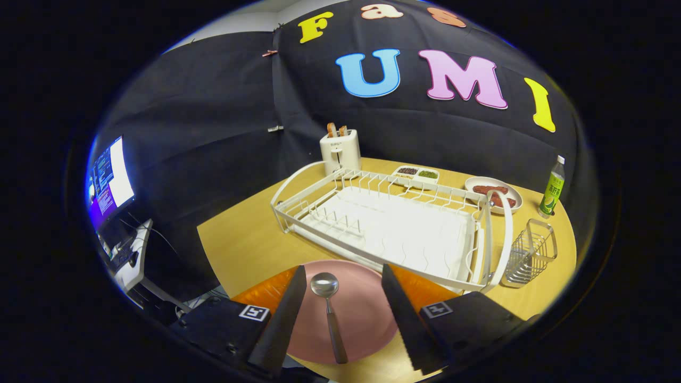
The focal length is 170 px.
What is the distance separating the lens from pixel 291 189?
1.976ft

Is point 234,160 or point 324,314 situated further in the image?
point 234,160

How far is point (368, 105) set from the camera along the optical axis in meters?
0.699

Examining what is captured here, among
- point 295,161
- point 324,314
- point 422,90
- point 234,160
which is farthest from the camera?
point 295,161

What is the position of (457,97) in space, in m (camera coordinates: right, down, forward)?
(0.447, -0.458, 0.463)

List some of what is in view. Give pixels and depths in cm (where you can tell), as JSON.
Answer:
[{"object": "orange mat", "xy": [266, 290], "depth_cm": 9.2}, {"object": "monitor", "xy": [109, 181]}, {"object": "pink plate", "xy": [356, 308], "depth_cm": 19.5}, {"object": "white dish rack", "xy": [393, 224], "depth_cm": 34.7}, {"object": "metal spoon", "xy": [330, 314]}, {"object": "white toaster", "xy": [341, 151], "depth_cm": 52.9}]

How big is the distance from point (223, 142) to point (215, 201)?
363mm

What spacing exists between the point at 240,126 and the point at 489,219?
1.083 meters

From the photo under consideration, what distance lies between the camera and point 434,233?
0.986ft

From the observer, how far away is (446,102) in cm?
50.8

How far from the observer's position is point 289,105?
89.4 cm

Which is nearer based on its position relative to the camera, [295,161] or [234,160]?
[234,160]

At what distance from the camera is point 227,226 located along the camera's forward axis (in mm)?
426

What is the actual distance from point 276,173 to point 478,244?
1049 millimetres

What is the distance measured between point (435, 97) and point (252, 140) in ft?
3.085

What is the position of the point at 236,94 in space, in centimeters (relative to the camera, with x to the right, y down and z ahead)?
(-59.3, -65.4, 64.4)

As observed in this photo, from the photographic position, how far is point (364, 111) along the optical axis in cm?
72.9

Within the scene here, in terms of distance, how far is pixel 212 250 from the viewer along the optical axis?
1.089 feet
